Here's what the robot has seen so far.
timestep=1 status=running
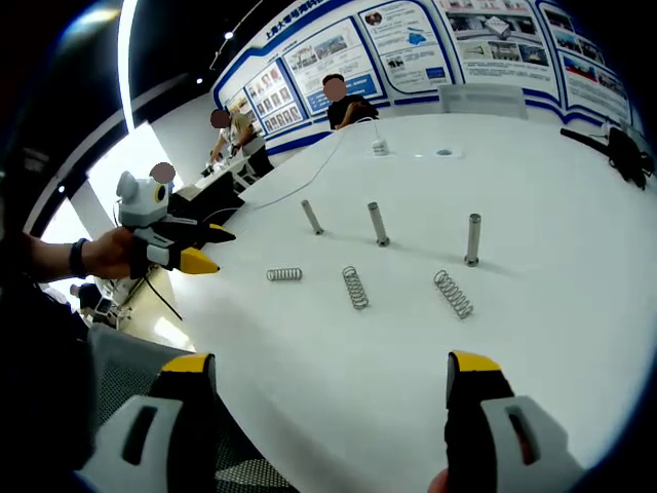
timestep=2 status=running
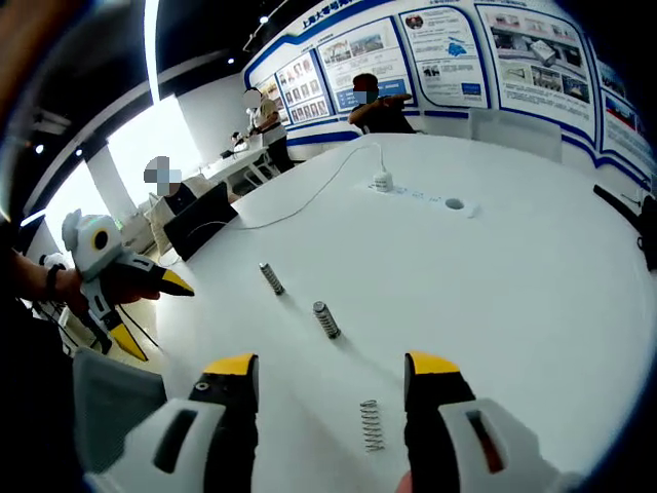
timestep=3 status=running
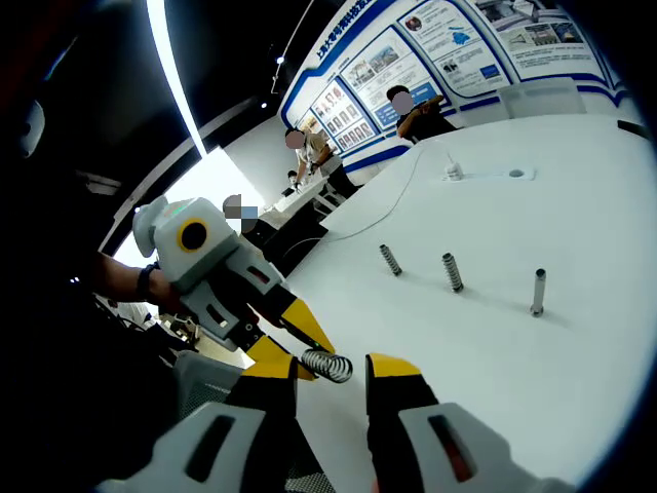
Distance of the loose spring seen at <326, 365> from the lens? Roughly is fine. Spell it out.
Eleven centimetres
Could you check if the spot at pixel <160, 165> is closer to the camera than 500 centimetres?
Yes
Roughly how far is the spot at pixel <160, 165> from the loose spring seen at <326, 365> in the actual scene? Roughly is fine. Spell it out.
Four hundred thirty-seven centimetres
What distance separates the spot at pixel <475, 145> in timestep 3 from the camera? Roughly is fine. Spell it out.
Fifty-six centimetres
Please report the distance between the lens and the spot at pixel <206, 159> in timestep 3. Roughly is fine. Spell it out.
Three hundred seventy-three centimetres
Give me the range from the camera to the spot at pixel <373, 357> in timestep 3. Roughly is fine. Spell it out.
Ten centimetres
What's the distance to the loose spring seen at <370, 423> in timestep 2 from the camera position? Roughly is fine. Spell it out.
Fifteen centimetres
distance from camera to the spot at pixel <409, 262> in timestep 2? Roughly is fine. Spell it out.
Twenty-nine centimetres
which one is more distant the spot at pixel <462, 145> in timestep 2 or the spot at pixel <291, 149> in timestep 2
The spot at pixel <291, 149> in timestep 2
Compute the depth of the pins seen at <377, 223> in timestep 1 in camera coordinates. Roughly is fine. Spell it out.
Twenty-five centimetres
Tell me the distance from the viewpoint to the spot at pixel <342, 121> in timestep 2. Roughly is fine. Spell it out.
Two hundred fifty centimetres
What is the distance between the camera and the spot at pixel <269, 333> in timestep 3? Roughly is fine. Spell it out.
Forty-four centimetres
